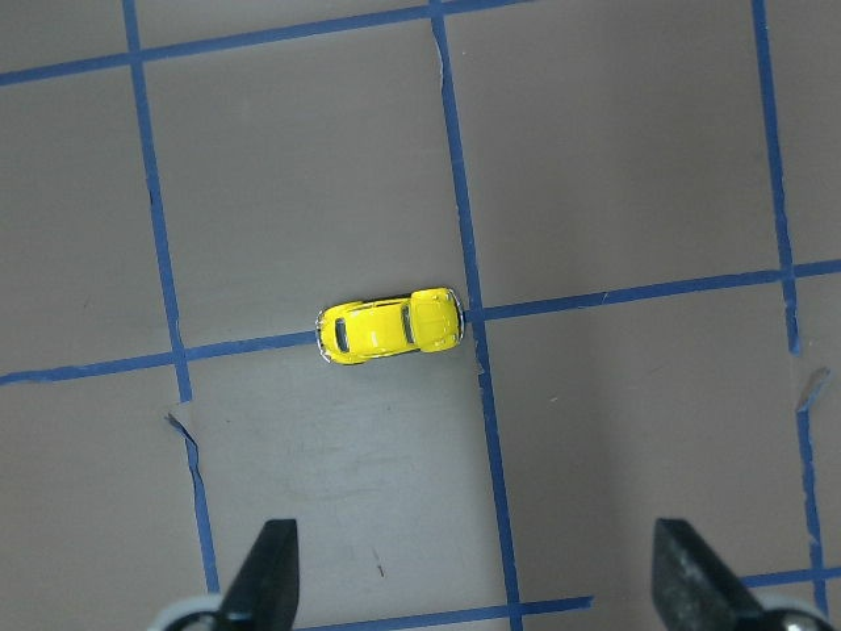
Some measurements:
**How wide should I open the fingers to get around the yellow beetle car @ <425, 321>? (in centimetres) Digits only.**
4.1

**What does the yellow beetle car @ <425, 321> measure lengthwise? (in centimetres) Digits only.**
11.4

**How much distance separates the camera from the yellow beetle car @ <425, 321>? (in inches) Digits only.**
17.7

